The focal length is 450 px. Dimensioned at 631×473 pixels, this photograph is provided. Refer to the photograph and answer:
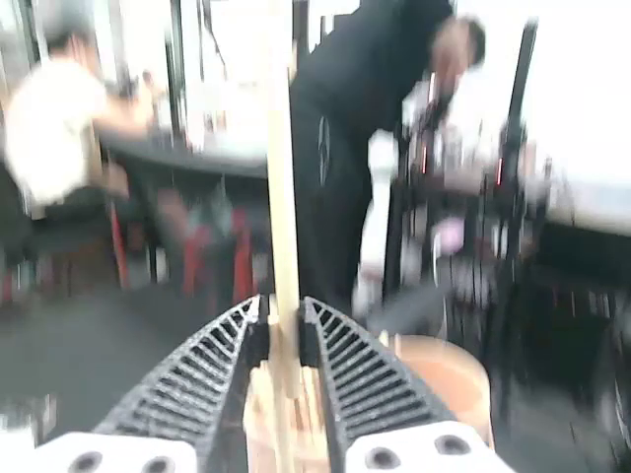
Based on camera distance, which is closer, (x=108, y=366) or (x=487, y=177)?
(x=108, y=366)

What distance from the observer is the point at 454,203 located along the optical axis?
1.27 metres

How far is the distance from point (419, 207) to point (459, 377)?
3.604 ft

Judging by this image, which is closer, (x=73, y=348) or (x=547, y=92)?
(x=73, y=348)

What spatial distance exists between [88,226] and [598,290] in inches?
78.01

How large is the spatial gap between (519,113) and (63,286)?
2196 millimetres

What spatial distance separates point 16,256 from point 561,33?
2.16 metres

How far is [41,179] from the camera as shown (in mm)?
1655

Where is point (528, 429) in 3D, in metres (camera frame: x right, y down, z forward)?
(0.676, 0.613, 1.387)

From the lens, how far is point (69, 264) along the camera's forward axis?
2.25 meters

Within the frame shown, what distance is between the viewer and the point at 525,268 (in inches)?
51.77

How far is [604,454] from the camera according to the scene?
4.227ft

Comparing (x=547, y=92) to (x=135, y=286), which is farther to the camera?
(x=547, y=92)

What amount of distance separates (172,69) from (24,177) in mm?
1274

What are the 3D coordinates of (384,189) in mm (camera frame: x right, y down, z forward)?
(234, -130, 1410)

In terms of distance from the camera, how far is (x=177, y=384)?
0.09 m

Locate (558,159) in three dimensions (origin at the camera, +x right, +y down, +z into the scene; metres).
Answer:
(0.844, -0.243, 1.526)

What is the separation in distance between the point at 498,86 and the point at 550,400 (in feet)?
3.61

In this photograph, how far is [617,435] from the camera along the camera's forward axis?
1.36 m

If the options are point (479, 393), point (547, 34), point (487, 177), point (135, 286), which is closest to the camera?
point (479, 393)

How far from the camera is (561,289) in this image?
1.49m

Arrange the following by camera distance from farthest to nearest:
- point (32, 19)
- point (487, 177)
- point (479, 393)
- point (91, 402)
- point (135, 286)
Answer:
point (32, 19) > point (487, 177) > point (135, 286) > point (91, 402) > point (479, 393)

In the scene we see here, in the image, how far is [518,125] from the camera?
3.665 feet
